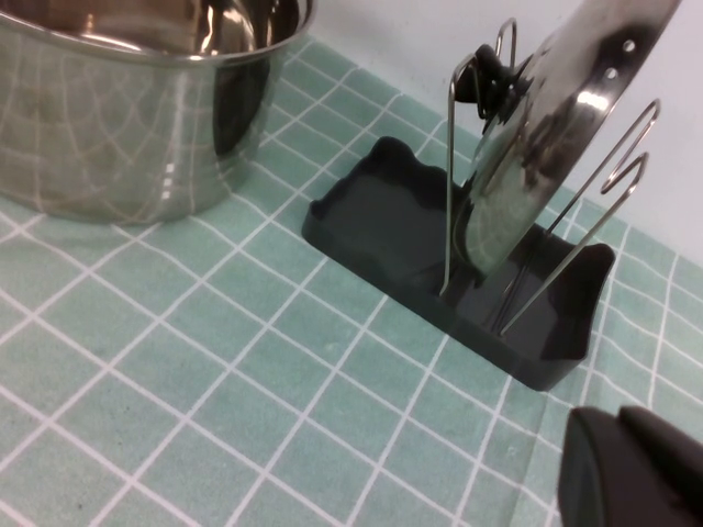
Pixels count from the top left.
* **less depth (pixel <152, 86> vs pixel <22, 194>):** Pixel <152, 86>
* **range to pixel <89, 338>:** 348 millimeters
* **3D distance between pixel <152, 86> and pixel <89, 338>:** 133 millimeters
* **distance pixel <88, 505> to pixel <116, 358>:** 77 millimeters
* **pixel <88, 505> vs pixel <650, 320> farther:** Pixel <650, 320>
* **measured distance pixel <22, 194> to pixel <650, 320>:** 450 millimeters
